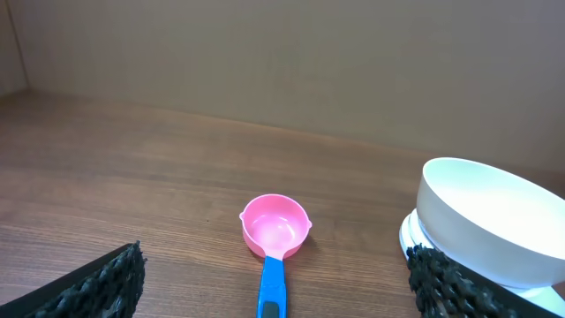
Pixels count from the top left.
**Question:** What is the remaining forward travel for the fingers to reach the blue handle?
**Answer:** Approx. 0.097 m.

**Question:** by how far is the blue handle above or below the gripper axis in the wrist cam image
**Answer:** Should be 0.147 m down.

**Question:** How should the jaws travel relative to themselves to get to the scale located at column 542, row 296?
**Answer:** Should be 0.270 m right, 0.186 m down and 0.133 m forward.

**Question:** is the gripper right of the bowl located at column 493, row 216
**Answer:** nope

**Question:** Give the horizontal offset in the image from the fingertips to the pink scoop located at column 275, row 222.
**Answer:** Estimate: 0.009 m left.

**Question:** Where does the blue handle sit laterally compared with the fingertips?
**Answer:** Maybe 0.010 m left.

**Question:** How far forward of the tool tip is the bowl located at column 493, row 216, along the tool axis?
**Answer:** That'd be 0.225 m.

